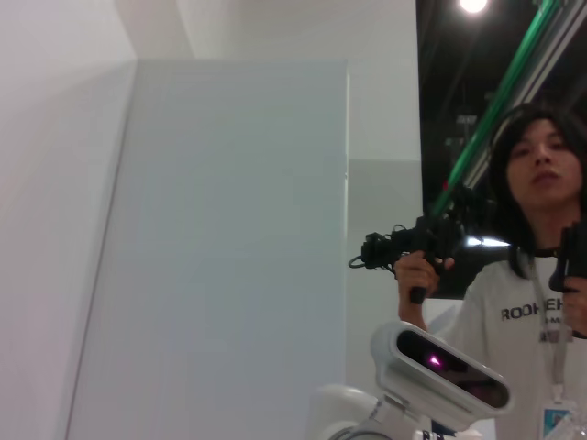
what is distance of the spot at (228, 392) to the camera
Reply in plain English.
79.2 cm or so.
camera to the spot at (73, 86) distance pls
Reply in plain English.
The camera is 75.6 cm from the spot at (73, 86).
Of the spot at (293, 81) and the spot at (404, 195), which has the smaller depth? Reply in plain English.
It looks like the spot at (293, 81) is nearer.
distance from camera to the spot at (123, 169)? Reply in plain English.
90.6 cm, roughly.
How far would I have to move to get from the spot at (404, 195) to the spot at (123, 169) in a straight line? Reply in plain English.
I get 110.6 cm.
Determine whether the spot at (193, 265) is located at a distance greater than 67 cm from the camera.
Yes
